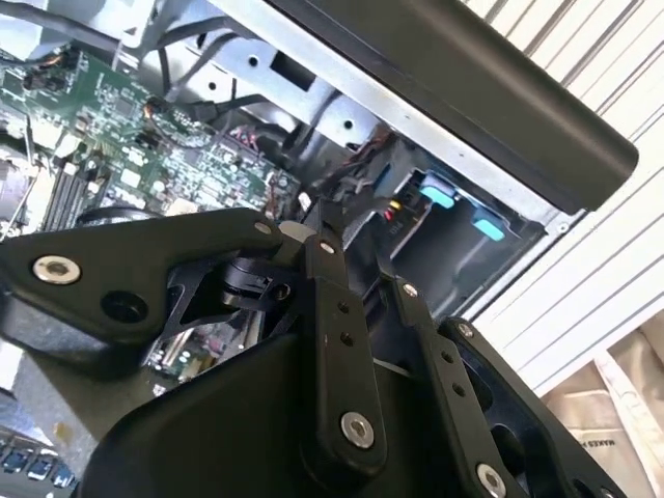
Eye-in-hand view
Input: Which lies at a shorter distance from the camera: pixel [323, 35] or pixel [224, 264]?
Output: pixel [224, 264]
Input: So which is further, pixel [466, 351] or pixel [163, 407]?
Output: pixel [466, 351]
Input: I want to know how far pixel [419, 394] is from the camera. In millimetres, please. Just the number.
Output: 84
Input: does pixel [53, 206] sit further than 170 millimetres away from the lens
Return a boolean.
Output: true
